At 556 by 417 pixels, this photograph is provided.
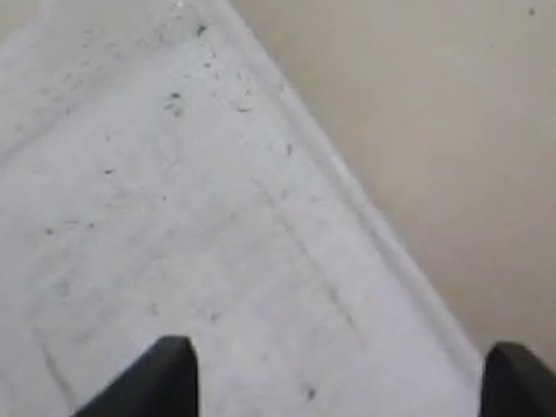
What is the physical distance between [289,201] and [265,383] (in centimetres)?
6.0

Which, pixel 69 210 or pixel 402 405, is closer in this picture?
pixel 402 405

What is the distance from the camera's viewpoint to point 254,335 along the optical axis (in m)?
0.280

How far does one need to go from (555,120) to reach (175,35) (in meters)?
0.136

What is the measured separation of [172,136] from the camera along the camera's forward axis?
0.301 meters

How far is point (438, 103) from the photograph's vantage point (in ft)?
0.917

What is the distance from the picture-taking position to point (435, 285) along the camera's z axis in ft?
0.883

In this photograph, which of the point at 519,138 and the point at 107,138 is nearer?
the point at 519,138

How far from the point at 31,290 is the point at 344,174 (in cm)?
11.7

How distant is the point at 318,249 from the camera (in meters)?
0.280

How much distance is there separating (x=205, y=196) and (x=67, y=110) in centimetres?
6.3

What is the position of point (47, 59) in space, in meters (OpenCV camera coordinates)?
(-0.079, -0.051, 0.292)

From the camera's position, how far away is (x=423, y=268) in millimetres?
271

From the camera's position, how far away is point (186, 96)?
11.89 inches

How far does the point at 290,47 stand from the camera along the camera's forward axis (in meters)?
0.296

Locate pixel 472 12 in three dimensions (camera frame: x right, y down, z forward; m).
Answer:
(0.066, -0.066, 0.282)

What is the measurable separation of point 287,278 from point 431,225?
0.166ft

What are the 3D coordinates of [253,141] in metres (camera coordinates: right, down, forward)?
(-0.009, -0.023, 0.293)

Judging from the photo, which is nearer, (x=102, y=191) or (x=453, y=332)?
(x=453, y=332)

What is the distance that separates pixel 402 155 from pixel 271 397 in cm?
9.0

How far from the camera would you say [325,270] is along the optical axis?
0.913ft
